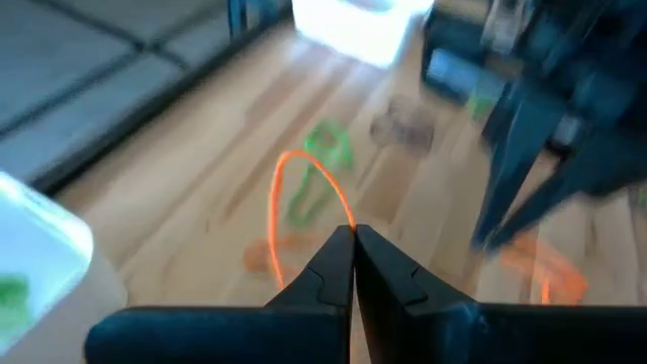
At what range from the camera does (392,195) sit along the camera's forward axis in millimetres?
330

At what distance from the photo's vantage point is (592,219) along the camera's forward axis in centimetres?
33.5

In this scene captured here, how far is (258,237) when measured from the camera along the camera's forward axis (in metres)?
0.288

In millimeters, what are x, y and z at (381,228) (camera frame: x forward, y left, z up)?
(306, -52, -40)

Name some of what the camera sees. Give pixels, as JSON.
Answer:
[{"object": "orange rubber band", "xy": [302, 192]}]

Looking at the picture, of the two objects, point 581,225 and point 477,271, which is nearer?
point 477,271

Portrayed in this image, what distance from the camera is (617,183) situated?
155 mm

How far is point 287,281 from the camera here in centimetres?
26.7

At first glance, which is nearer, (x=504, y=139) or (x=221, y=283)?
(x=504, y=139)

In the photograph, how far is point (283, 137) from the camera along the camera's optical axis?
1.194 feet

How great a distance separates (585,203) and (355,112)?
0.271m

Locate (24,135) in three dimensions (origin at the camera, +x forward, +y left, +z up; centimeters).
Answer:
(139.0, 129.1, 21.0)

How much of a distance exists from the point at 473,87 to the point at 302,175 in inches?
7.36

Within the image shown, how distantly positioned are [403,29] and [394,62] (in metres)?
0.050

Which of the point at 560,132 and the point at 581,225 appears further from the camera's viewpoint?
the point at 581,225

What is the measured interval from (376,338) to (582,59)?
169 millimetres

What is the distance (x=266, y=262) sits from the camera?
0.276 m

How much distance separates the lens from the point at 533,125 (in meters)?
0.157
